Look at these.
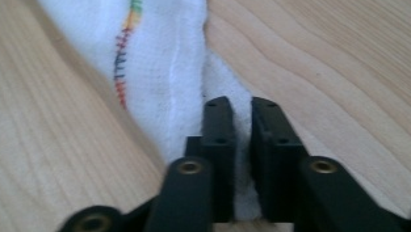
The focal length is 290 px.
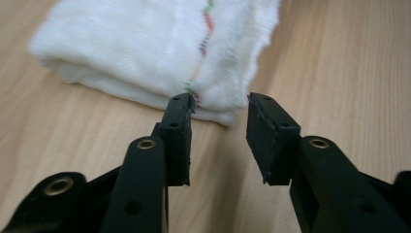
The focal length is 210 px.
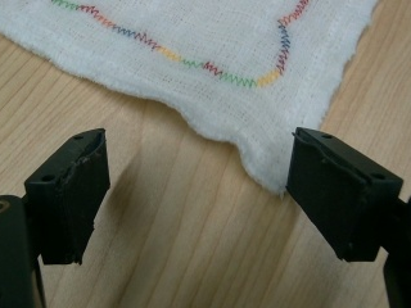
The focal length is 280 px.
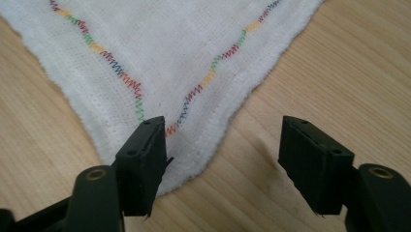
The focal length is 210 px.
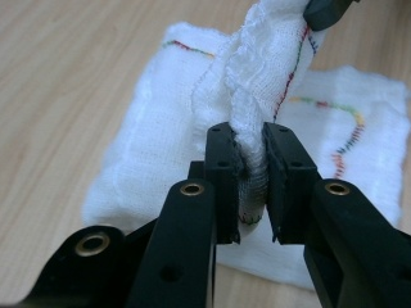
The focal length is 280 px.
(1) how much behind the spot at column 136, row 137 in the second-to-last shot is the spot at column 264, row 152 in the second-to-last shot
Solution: 4 cm
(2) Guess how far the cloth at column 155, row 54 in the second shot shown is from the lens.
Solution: 12 cm
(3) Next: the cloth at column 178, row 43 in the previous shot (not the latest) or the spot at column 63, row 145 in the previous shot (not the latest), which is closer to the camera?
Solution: the spot at column 63, row 145 in the previous shot (not the latest)
